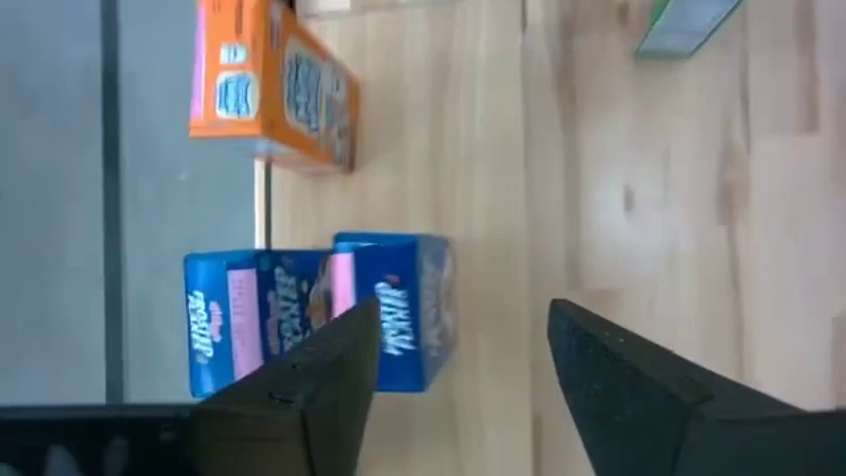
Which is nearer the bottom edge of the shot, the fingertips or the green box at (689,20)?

the fingertips

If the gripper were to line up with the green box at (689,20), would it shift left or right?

right

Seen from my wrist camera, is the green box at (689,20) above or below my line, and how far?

up 0.096 meters

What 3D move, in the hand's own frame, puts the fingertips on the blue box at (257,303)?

left 0.091 meters, down 0.041 meters, forward 0.084 meters

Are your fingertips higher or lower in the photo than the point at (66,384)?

higher

